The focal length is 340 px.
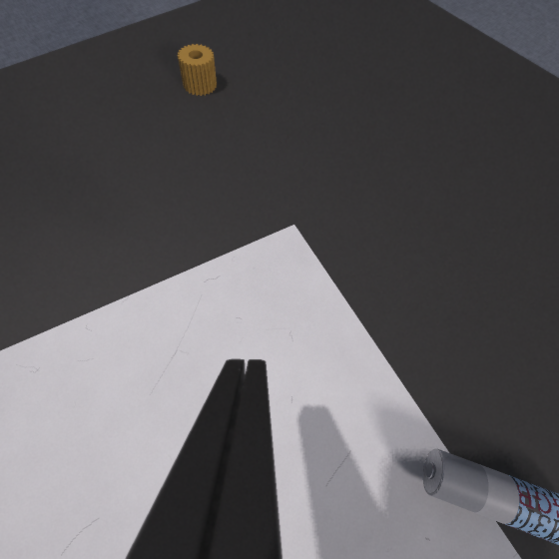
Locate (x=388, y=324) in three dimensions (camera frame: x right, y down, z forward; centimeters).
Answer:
(5.8, 2.4, 18.1)

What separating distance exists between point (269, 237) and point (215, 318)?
0.190 ft

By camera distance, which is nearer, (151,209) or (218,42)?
(151,209)

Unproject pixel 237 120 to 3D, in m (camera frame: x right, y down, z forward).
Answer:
(-0.030, -0.113, 0.241)

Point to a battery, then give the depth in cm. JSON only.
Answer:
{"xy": [492, 494], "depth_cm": 13.3}

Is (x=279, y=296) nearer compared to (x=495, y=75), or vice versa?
(x=279, y=296)

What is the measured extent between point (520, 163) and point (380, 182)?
0.352 feet

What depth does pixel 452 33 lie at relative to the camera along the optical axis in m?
0.310

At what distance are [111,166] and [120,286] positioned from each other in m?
0.086

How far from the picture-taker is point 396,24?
0.310m

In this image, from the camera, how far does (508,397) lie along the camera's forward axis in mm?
168

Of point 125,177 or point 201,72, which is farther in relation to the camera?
point 201,72

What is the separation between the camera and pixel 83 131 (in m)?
0.226

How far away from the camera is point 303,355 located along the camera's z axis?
170mm

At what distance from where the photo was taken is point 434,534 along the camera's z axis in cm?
14.1

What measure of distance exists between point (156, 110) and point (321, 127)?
4.63 inches

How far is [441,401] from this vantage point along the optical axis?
165 mm

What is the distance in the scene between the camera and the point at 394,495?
14.6 cm

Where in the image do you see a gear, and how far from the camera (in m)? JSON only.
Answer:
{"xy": [197, 69], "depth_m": 0.232}
